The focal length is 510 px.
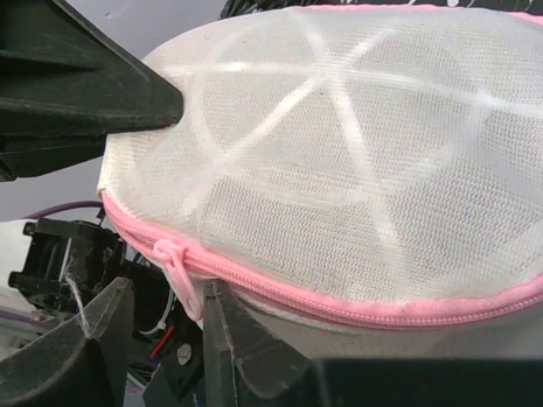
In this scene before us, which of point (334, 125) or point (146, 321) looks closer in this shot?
point (334, 125)

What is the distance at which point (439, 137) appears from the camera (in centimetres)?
14.8

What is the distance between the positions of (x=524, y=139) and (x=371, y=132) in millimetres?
39

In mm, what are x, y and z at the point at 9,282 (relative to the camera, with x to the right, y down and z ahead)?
(-214, 65, 385)

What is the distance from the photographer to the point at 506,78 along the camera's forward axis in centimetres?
15.4

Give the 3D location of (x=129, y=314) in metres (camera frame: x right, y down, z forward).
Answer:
(-0.040, 0.031, 0.135)

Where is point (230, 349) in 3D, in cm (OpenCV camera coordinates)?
(-0.7, 2.6, 8.9)

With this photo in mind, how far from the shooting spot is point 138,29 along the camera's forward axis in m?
0.66

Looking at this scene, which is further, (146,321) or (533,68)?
(146,321)

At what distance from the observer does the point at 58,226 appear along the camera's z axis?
1.351 ft

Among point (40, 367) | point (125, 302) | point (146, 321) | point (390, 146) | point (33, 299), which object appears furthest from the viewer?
point (146, 321)

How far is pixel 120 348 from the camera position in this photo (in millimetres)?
118

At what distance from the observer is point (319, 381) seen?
3.7 cm

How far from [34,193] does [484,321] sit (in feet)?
2.21

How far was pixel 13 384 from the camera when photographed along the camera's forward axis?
64 mm

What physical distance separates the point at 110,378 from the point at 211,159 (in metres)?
0.08

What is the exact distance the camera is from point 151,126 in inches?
6.82

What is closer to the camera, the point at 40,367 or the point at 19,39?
the point at 40,367

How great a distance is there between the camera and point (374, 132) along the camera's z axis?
15.1 cm

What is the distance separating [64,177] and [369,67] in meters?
0.63

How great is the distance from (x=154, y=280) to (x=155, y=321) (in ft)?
0.13

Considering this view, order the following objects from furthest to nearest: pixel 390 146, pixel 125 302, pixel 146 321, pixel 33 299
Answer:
pixel 146 321 > pixel 33 299 > pixel 390 146 > pixel 125 302
